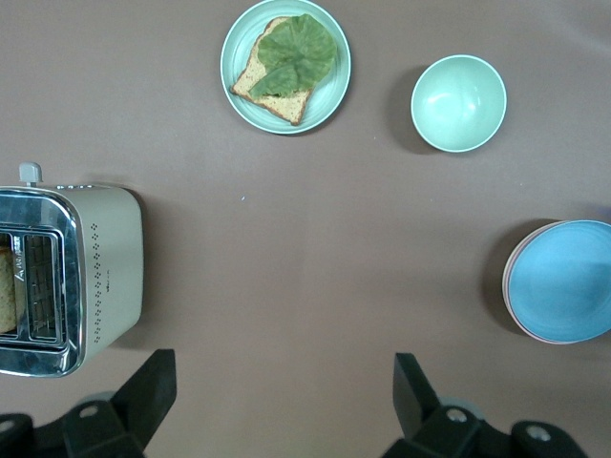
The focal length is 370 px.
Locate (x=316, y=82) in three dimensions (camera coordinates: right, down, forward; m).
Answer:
(0.012, -0.228, 0.559)

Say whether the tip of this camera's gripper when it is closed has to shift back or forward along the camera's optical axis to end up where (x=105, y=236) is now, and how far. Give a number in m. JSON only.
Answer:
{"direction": "forward", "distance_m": 0.342}

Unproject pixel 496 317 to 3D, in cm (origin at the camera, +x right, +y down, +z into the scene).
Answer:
(31.8, 14.2, 62.2)

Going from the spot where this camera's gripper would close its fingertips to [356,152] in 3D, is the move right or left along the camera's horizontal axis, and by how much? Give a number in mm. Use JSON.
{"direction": "right", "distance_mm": 88}

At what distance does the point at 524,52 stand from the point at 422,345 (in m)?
0.495

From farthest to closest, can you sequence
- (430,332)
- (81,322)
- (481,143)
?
(430,332)
(481,143)
(81,322)

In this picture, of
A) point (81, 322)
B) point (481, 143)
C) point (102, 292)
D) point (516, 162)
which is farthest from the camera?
point (516, 162)

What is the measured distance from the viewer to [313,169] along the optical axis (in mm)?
602

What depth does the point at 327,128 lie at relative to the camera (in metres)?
0.592

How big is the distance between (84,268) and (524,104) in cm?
67.7

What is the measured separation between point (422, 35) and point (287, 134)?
256mm

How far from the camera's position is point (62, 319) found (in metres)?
0.475

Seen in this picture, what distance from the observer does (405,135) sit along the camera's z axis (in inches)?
23.15

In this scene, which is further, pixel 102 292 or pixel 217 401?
pixel 217 401

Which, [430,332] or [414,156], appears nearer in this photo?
[414,156]

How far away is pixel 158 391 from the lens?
13.4cm

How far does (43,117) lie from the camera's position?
2.007 feet

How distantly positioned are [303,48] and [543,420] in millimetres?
742

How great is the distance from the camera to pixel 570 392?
2.076ft

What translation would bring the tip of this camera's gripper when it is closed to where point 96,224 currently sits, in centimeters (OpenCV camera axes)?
(-27.2, -7.3, 32.6)

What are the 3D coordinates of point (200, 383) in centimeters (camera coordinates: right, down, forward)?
(-19.6, 27.1, 66.6)

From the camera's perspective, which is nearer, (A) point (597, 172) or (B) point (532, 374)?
(A) point (597, 172)

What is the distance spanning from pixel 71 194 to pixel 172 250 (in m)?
0.193

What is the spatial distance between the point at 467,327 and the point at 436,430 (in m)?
0.587

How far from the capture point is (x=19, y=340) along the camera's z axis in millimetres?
484

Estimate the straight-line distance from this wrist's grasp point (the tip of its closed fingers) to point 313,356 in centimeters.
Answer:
50.8

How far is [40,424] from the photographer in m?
0.693
